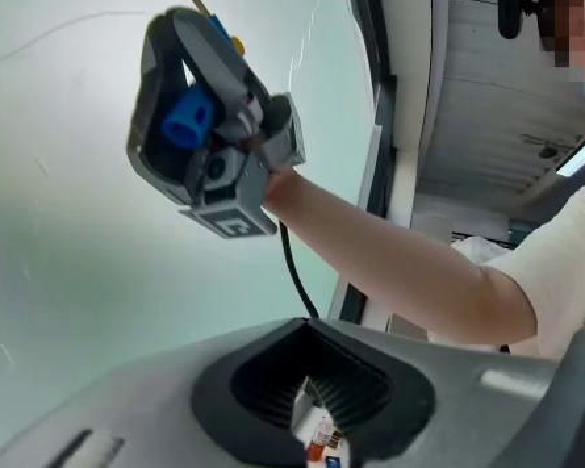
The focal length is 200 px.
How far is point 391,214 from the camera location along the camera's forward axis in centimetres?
179.1

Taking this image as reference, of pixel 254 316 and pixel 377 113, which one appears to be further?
pixel 377 113

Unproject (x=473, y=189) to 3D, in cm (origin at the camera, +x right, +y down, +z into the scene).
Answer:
(280.8, -64.0, 233.9)

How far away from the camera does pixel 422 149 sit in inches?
73.92

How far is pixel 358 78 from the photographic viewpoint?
640 millimetres

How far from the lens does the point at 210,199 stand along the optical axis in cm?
14.0

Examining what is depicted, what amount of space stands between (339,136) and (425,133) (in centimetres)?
174.4

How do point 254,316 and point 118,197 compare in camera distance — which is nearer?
point 118,197

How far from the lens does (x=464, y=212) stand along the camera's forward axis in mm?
2594

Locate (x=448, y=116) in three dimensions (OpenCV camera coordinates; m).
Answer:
(1.564, -1.162, 1.448)

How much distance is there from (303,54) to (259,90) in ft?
1.014

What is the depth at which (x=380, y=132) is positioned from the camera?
1.034m

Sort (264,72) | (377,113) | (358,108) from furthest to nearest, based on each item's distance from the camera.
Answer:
(377,113) > (358,108) > (264,72)

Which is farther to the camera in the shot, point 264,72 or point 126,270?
point 264,72

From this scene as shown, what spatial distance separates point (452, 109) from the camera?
53.15 inches

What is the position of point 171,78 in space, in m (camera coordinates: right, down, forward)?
(-0.084, -0.104, 0.101)

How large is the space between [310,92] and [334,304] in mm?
876

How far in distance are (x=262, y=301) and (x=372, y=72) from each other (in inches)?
58.84

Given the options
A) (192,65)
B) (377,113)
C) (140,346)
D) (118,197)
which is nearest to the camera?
(192,65)

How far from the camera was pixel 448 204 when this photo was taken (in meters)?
2.634

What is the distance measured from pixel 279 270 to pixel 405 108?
1.752 m

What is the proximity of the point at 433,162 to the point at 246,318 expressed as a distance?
294.4 cm

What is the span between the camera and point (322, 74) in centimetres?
39.6
